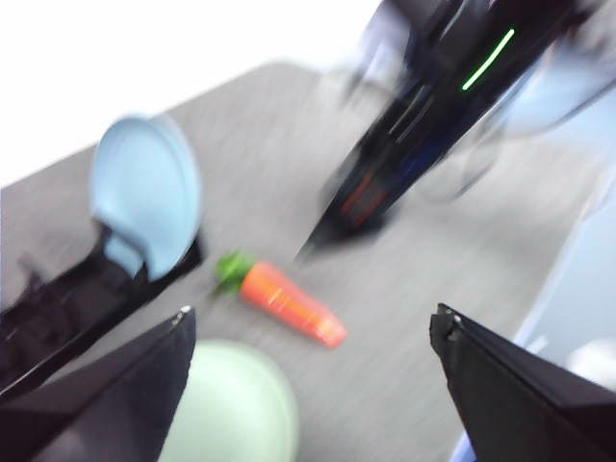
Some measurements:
Q1. Q: in the end effector's frame, how should the end effector translate to align with the green plate at <232, 409>?
A1. Roughly 8.4 cm left and 25.4 cm down.

Q2. is the carrot at <290, 301> on the gripper's right side
A2. No

Q3. How far forward along the gripper's pointing direction does the green plate at <232, 409> sit relative to the gripper's fingertips?
A3. 24.0 cm from the fingertips.

